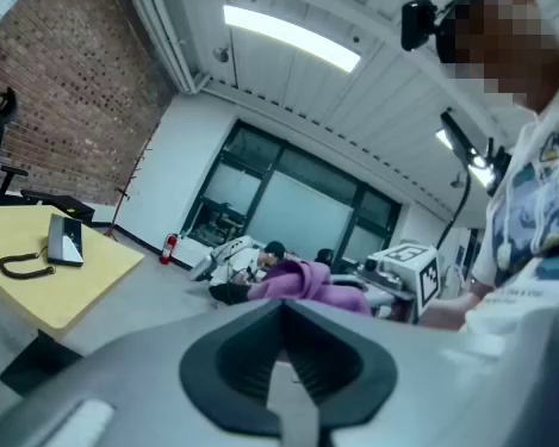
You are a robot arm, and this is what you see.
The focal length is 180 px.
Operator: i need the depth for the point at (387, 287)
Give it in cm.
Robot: In this image, the depth of the point at (387, 287) is roughly 19.0 cm.
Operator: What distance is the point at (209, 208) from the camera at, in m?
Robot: Seen from the camera, the point at (209, 208) lies at a depth of 2.684 m.
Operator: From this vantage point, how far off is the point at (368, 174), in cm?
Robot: The distance from the camera to the point at (368, 174) is 275.5 cm.
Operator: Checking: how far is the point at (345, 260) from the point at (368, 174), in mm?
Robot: A straight line from the point at (345, 260) to the point at (368, 174) would be 1506 mm long.
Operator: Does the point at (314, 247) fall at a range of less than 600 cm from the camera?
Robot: Yes
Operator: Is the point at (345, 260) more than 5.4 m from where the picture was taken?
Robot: No
